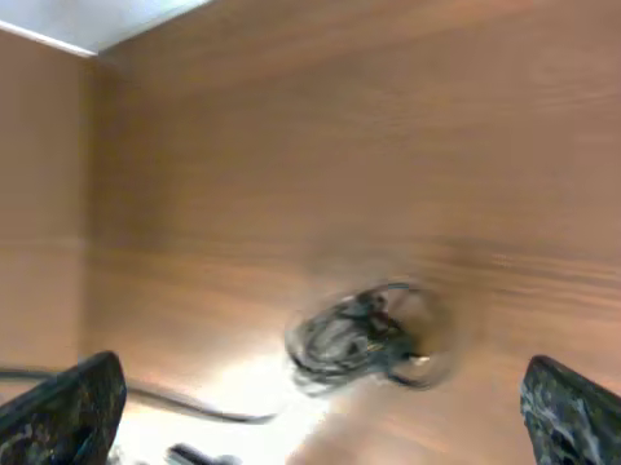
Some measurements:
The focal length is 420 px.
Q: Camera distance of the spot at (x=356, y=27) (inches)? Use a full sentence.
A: The depth of the spot at (x=356, y=27) is 19.7 inches.
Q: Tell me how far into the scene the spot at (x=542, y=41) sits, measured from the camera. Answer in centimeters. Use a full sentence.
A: Along the camera's viewing axis, the spot at (x=542, y=41) is 37.5 centimeters out.
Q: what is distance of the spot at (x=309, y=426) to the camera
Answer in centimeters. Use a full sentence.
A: The range from the camera to the spot at (x=309, y=426) is 53.6 centimeters.
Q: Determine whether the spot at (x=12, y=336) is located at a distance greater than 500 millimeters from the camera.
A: yes
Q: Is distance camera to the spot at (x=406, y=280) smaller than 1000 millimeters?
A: yes
